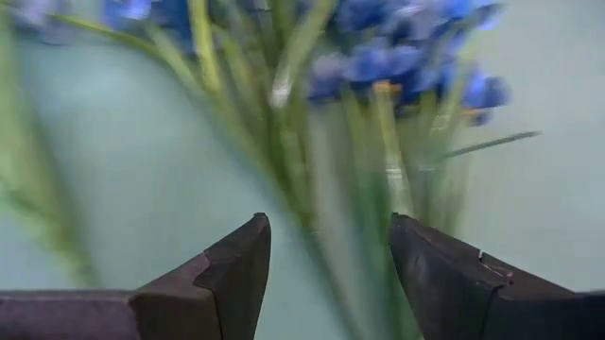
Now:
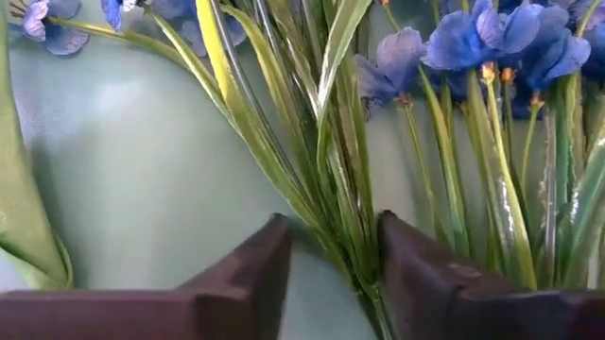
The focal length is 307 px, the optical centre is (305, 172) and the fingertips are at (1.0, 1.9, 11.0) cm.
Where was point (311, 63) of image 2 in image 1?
[270, 71]
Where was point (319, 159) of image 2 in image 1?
[278, 135]
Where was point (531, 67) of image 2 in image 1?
[408, 84]
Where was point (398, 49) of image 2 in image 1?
[328, 66]
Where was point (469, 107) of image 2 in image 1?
[371, 105]
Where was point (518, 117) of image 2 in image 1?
[401, 116]
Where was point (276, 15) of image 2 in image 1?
[245, 35]
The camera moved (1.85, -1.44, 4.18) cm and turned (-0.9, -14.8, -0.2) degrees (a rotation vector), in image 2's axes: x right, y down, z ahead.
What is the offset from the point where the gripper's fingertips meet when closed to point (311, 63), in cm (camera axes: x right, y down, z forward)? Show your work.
In image 1: (270, 71)
Lens distortion: small
Without the rotation = (270, 71) rotated by (0.9, 14.8, 0.2) degrees = (350, 65)
Parallax in x = 350 - 311 = 39 px
Pixels from centre = 350 - 305 = 45 px
Depth = (focal length × move right - pixels from centre × move ahead) / parallax = (307 × 1.85 - 45 × 4.18) / 39 = (567.95 - 188.1) / 39 = 379.85 / 39 = 9.7 cm
Right of the camera = (x - centre x) × depth / focal length = (311 - 305) × 9.7 / 307 = 0.2 cm
Down from the camera = (y - centre y) × depth / focal length = (63 - 172) × 9.7 / 307 = -3.4 cm
Offset = (right, down, depth) - fingertips = (0.2, -3.4, 9.7) - (1.0, 1.9, 11.0) = (-0.8, -5.3, -1.3) cm
Would the fingertips close on that exact spot? no
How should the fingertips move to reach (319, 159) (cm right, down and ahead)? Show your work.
In image 1: (278, 135)
Lens distortion: small
Without the rotation = (278, 135) rotated by (0.9, 14.8, 0.2) degrees = (358, 130)
Parallax in x = 358 - 319 = 39 px
Pixels from centre = 358 - 305 = 53 px
Depth = (focal length × move right - pixels from centre × move ahead) / parallax = (307 × 1.85 - 53 × 4.18) / 39 = (567.95 - 221.54) / 39 = 346.41 / 39 = 8.9 cm
Right of the camera = (x - centre x) × depth / focal length = (319 - 305) × 8.9 / 307 = 0.4 cm
Down from the camera = (y - centre y) × depth / focal length = (159 - 172) × 8.9 / 307 = -0.4 cm
Offset = (right, down, depth) - fingertips = (0.4, -0.4, 8.9) - (1.0, 1.9, 11.0) = (-0.6, -2.3, -2.1) cm
Would the fingertips close on that exact spot? no
